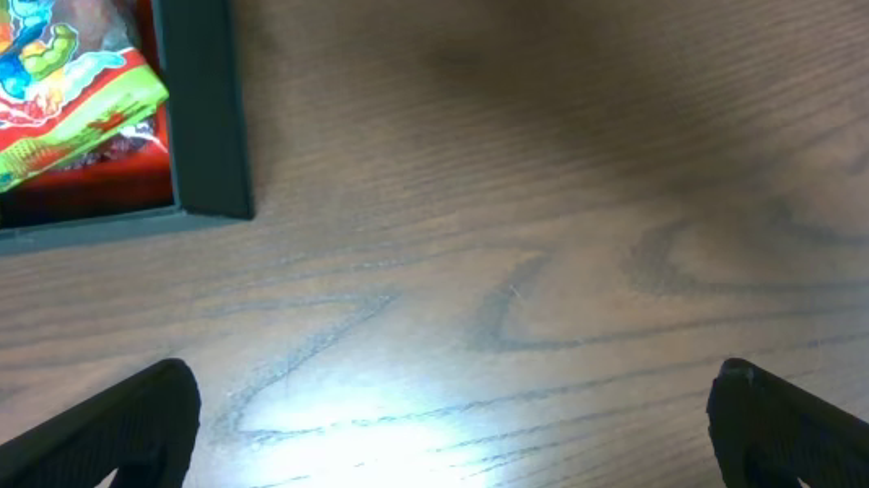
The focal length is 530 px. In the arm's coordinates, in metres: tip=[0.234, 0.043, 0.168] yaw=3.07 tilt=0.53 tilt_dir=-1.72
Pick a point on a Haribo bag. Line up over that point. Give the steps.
Haribo bag: pixel (44, 78)
Going straight down, the gripper lands at: (436, 312)
Gap right in the image: about -0.140 m
Gap up in the image: about 0.090 m
Image right, in the arm's axes = (cos(yaw), sin(yaw)) = (cos(3.07), sin(3.07)) = (-0.997, 0.072)
Image up, in the arm's axes = (-sin(yaw), cos(yaw)) = (-0.072, -0.997)
Move = gap right * image right + gap up * image up = -0.140 * (-0.997, 0.072) + 0.090 * (-0.072, -0.997) = (0.133, -0.100) m
New position = tip + move = (0.234, 0.043) + (0.133, -0.100) = (0.367, -0.057) m
Length of the move = sqrt(0.133^2 + (-0.100)^2) = 0.166 m
Lined up already (within 0.02 m)? 0.166 >= 0.02, so no
